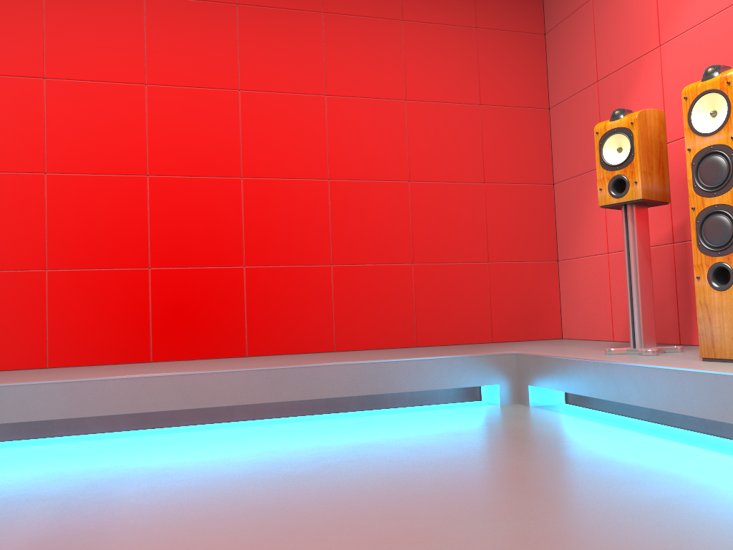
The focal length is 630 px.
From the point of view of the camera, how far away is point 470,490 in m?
1.65

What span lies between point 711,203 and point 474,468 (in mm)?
1262

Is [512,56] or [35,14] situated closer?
[35,14]

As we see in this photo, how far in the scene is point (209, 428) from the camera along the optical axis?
2724mm

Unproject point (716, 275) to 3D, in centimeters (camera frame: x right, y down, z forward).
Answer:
(123, 0, 224)

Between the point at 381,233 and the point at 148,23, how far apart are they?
1.73 meters

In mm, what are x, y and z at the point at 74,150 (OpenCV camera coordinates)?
(-1526, -654, 3321)

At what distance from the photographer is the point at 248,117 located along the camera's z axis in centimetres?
359

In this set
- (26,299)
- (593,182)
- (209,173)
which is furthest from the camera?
(593,182)

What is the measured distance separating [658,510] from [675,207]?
2.08 meters

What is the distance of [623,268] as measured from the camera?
11.5ft

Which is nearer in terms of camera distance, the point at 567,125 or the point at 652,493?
the point at 652,493

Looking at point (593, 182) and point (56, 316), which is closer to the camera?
point (56, 316)

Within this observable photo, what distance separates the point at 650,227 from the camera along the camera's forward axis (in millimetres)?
3292

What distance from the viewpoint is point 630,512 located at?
1.43 metres

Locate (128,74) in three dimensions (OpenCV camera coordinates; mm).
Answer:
(-1283, -1083, 3422)

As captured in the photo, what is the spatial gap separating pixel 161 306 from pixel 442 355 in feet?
4.98

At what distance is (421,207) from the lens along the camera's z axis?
385cm

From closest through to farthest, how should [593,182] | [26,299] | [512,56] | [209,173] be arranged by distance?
1. [26,299]
2. [209,173]
3. [593,182]
4. [512,56]

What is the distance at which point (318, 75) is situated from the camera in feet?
12.2

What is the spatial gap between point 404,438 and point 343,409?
0.72 meters

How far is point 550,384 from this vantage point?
2.80 meters

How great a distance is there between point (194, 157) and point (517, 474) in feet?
8.20
